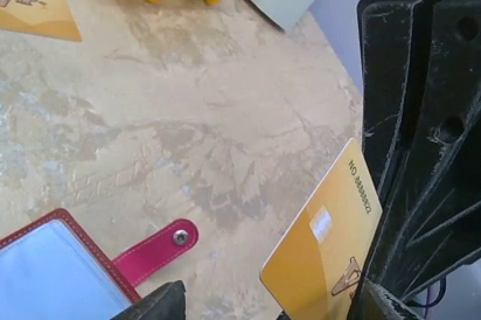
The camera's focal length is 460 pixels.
<question>If a tool must reach the gold card @ (325, 257) from the side not facing the wallet @ (20, 298), is that left or right, from the camera's view?</question>
<answer>Right.</answer>
<question>Seen from the camera, in which direction would pushing the wallet @ (20, 298) sideways never bring it nearer to the gold card @ (325, 257): right or left?</question>
<answer>Left.</answer>
